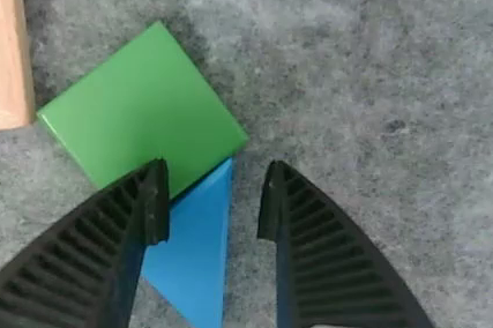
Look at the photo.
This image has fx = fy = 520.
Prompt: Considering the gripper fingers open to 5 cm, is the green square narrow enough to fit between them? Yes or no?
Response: Yes.

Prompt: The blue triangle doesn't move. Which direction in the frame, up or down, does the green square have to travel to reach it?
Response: Down.

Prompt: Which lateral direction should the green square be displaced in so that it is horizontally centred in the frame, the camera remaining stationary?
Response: Right.

